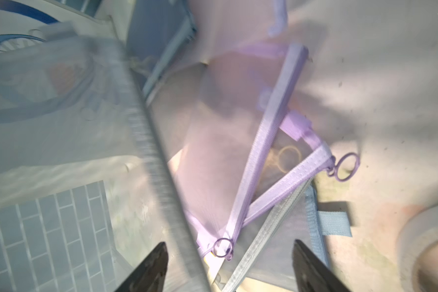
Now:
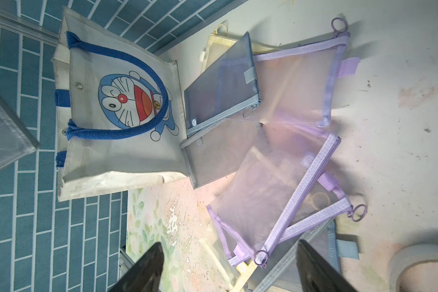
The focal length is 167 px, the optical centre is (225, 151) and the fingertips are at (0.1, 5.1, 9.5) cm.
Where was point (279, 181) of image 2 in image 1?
[233, 141]
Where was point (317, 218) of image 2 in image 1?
[285, 185]
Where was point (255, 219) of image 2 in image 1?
[214, 198]
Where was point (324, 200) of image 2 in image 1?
[294, 157]
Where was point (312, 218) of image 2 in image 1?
[279, 186]
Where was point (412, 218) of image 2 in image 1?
[437, 161]
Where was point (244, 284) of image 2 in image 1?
[215, 278]
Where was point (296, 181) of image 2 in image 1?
[252, 136]
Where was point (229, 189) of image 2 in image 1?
[182, 165]
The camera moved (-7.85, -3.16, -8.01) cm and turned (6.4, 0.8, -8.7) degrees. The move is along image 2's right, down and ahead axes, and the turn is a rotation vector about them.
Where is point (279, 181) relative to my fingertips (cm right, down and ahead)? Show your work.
In image 1: (233, 141)
Lens distortion: small
Without the rotation = (233, 141) rotated by (-6.4, -0.8, 8.7) degrees = (231, 161)
Shift in x = 231 − 279 = -48 px
Pixels from centre = 231 − 225 = 6 px
Depth = (focal length × move right − pixels from centre × move ahead) / shift = (167 × (-7.85) − 6 × (-8.01)) / (-48) = (-1310.95 − (-48.06)) / (-48) = -1262.89 / (-48) = 26.3 cm
Right of the camera ≈ 8.6 cm
Down from the camera ≈ 4.3 cm
Offset = (right, down, depth) − fingertips = (8.6, 4.3, 26.3) − (0.1, 5.1, 9.5) = (8.5, -0.8, 16.8) cm
Would the fingertips close on that exact spot? no
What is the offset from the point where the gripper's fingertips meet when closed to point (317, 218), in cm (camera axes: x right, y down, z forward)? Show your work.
In image 1: (285, 185)
Lens distortion: small
Without the rotation = (285, 185) rotated by (-6.4, -0.8, 8.7) degrees = (277, 214)
Shift in x = 277 − 317 = -40 px
Pixels from centre = 277 − 225 = 52 px
Depth = (focal length × move right − pixels from centre × move ahead) / shift = (167 × (-7.85) − 52 × (-8.01)) / (-40) = (-1310.95 − (-416.52)) / (-40) = -894.43 / (-40) = 22.4 cm
Right of the camera ≈ 12.5 cm
Down from the camera ≈ 8.3 cm
Offset = (right, down, depth) − fingertips = (12.5, 8.3, 22.4) − (0.1, 5.1, 9.5) = (12.4, 3.2, 12.9) cm
Would the fingertips close on that exact spot? no
